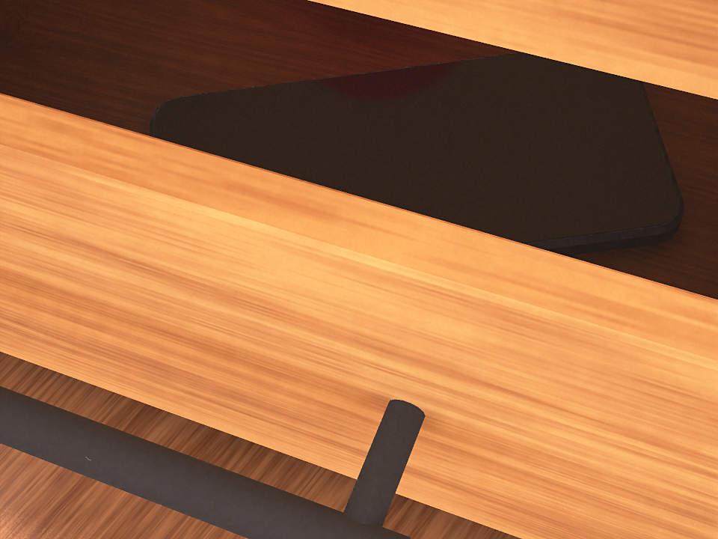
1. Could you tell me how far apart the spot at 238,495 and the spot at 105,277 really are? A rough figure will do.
5 centimeters
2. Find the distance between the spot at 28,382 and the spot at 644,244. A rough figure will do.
18 centimeters
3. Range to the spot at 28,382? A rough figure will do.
30 centimeters
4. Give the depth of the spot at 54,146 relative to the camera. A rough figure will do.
18 centimeters
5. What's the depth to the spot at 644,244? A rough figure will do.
29 centimeters
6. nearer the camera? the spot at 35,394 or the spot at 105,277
The spot at 105,277
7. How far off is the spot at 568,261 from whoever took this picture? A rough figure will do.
17 centimeters
